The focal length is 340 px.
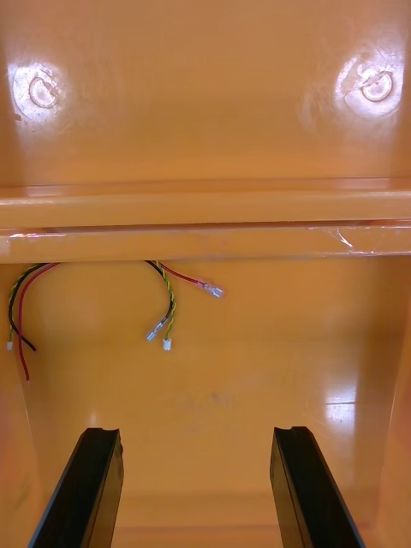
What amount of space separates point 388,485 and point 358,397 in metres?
0.094

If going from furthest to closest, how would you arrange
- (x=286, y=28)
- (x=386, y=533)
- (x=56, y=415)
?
1. (x=386, y=533)
2. (x=56, y=415)
3. (x=286, y=28)

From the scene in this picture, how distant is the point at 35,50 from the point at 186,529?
397mm

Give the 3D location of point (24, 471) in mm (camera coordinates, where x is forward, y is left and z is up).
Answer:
(274, 142, -162)

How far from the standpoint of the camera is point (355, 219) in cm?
16.9

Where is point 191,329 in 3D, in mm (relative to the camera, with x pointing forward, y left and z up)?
(254, 5, -42)

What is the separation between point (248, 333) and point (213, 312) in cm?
3.2

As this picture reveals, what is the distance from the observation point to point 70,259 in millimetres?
172

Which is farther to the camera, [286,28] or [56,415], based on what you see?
[56,415]

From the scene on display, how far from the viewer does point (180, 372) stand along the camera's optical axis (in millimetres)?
264

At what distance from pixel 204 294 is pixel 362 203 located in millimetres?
122

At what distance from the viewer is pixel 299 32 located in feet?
0.659

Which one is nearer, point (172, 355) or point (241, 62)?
point (241, 62)

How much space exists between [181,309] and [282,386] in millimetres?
103

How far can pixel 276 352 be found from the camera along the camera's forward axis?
26.0 centimetres

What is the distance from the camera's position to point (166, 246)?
0.561 feet

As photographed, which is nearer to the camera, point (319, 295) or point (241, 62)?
point (241, 62)

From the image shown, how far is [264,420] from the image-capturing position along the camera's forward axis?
0.278m

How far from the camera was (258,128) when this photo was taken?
216mm

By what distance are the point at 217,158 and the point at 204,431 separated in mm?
215

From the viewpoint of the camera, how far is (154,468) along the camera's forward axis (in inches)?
11.44

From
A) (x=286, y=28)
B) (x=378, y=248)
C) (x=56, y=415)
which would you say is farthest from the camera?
(x=56, y=415)

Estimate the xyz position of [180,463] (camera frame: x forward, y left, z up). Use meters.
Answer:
(0.289, 0.015, -0.164)
